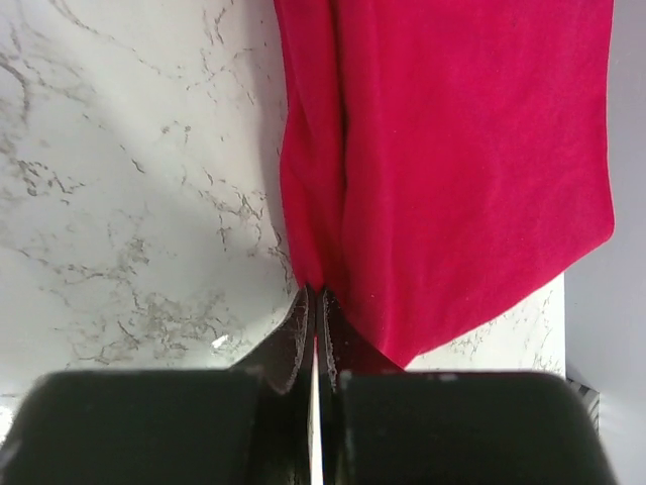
Q: Of the spot at pixel (314, 20) and the spot at pixel (628, 413), which one is farther from the camera? Tell me briefly.
A: I think the spot at pixel (628, 413).
Q: What's the z-distance of the spot at pixel (476, 16) from the camera? A rough figure will do. Tell me briefly.
A: I'd estimate 15 cm.
Q: What's the distance between the spot at pixel (133, 297) and the spot at pixel (152, 438)? A rough figure will do. Tell me briefly.
A: I'd say 10 cm.
Q: From the camera's point of view, is the spot at pixel (345, 228) or the spot at pixel (152, 438) farther away? Tell me briefly.
A: The spot at pixel (345, 228), it's more distant.
Q: Determine whether the spot at pixel (133, 297) or the spot at pixel (151, 411) is closer to the camera. Tell me briefly.
A: The closer one is the spot at pixel (151, 411).
